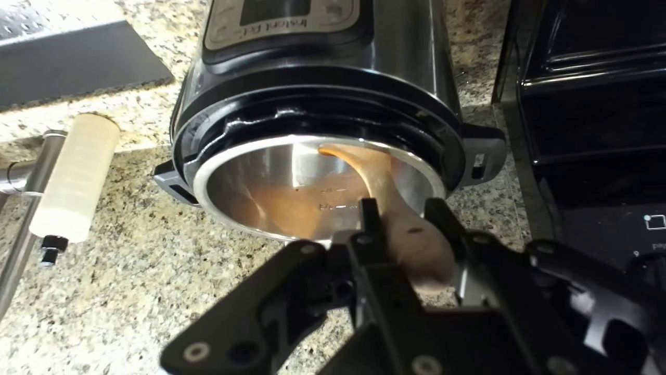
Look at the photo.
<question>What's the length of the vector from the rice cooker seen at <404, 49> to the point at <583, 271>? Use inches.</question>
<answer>7.2 in</answer>
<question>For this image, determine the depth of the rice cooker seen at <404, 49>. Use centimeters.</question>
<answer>24.9 cm</answer>
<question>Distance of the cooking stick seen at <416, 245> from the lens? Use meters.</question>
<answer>0.138 m</answer>
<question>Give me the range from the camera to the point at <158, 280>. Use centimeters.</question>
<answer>50.8 cm</answer>
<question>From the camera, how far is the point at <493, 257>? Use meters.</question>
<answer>0.115 m</answer>
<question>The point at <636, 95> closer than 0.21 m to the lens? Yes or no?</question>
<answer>no</answer>
